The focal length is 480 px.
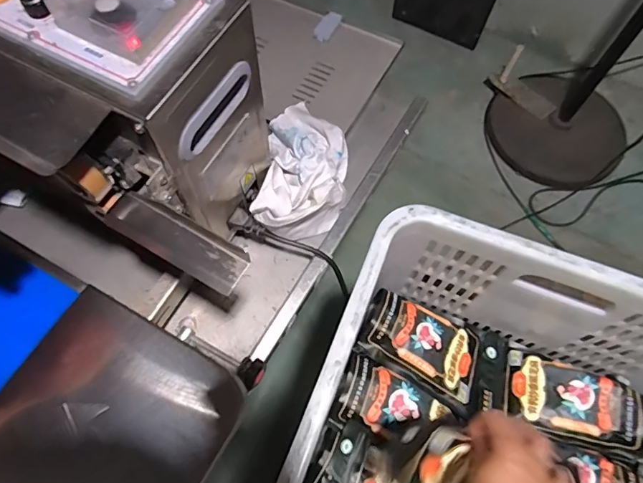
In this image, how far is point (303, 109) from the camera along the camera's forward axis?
0.65m

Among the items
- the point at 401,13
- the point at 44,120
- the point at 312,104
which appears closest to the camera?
the point at 44,120

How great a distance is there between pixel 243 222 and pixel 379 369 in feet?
0.84

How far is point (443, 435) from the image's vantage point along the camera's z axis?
1.544ft

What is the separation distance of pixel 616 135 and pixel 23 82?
1.64m

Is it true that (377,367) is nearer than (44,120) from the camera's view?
No

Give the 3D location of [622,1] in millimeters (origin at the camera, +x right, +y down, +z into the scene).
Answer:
(904, -723, 1470)

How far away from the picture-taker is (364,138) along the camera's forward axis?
640 millimetres

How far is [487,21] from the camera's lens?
5.464ft

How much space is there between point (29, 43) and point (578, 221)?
4.666ft

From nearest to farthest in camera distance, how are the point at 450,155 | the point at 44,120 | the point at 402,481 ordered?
the point at 44,120 < the point at 402,481 < the point at 450,155

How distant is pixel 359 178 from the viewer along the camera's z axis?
60.7 cm

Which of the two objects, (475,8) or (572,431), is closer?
(572,431)

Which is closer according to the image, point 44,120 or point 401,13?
point 44,120

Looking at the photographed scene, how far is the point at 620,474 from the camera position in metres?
0.57

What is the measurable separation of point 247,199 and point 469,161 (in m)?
1.10

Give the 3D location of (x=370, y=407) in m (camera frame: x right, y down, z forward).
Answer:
(0.059, 0.202, 0.579)

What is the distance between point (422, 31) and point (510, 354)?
141.5 centimetres

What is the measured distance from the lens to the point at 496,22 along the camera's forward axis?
5.490 feet

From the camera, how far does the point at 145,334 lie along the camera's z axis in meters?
0.34

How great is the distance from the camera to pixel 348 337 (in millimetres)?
440

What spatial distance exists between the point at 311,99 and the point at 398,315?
0.32 metres

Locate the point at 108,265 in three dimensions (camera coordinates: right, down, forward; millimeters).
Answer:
(-258, 29, 567)
